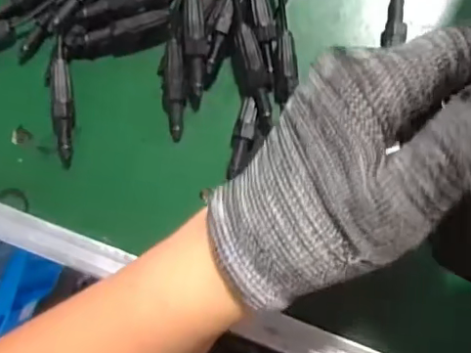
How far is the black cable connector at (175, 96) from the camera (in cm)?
30.8
